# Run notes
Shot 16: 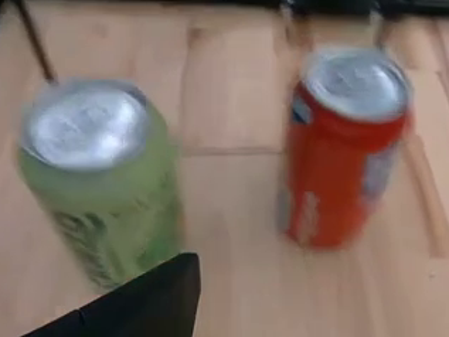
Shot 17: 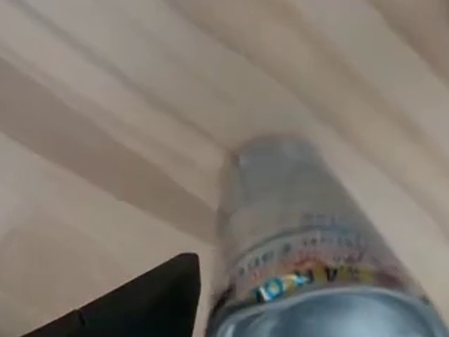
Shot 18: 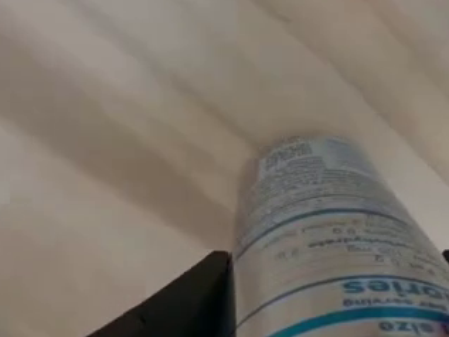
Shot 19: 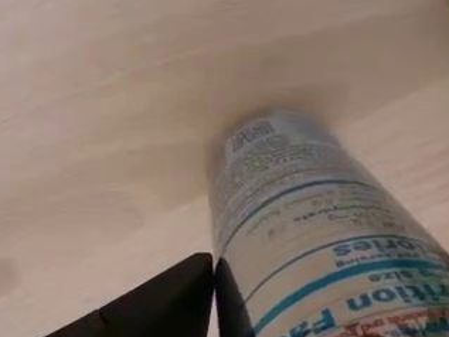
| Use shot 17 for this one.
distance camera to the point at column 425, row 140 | 207mm |
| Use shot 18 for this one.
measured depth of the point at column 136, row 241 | 184mm |
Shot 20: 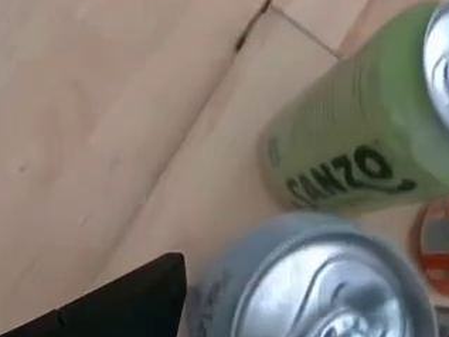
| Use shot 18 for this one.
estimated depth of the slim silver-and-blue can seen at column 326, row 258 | 76mm |
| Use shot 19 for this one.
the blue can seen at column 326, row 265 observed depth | 75mm |
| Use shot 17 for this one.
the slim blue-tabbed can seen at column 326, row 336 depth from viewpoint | 79mm |
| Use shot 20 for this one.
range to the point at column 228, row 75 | 287mm |
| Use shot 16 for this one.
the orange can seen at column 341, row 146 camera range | 216mm |
